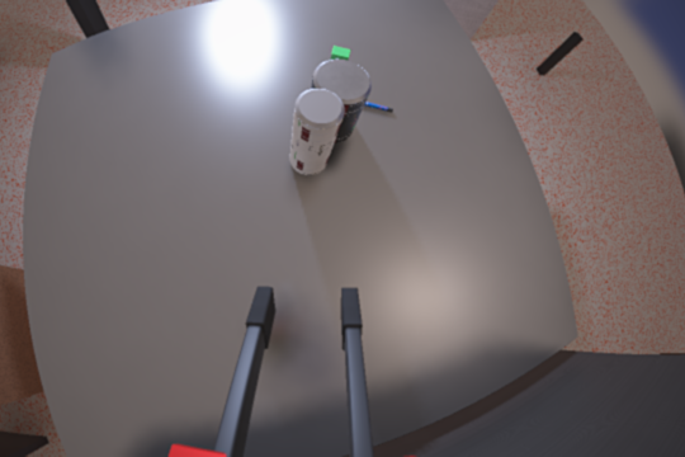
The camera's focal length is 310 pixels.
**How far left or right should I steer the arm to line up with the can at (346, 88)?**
3.1cm right

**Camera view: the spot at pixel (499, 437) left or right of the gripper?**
Right

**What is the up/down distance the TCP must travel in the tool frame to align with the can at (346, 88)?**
9.0cm up

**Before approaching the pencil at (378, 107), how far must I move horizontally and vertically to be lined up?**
8.8cm right and 6.1cm up

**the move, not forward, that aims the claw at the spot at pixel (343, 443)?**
2.8cm right and 32.8cm down

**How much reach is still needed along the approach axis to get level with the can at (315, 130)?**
21.4cm

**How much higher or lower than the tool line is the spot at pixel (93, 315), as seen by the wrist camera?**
16.7cm down

